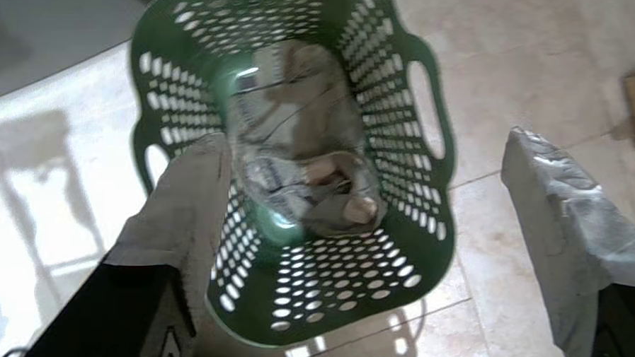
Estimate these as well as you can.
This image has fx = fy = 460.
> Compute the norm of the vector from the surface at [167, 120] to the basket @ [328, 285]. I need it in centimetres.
Approximately 28.3 cm.
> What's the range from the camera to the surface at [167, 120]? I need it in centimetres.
It's roughly 50.7 cm from the lens.
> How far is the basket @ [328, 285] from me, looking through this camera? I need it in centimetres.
I'd say 58.7 cm.
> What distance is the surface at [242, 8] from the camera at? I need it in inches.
I'd estimate 21.6 in.
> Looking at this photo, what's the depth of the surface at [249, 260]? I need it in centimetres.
Depth: 65.3 cm.
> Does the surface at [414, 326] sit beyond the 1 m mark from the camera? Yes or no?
No
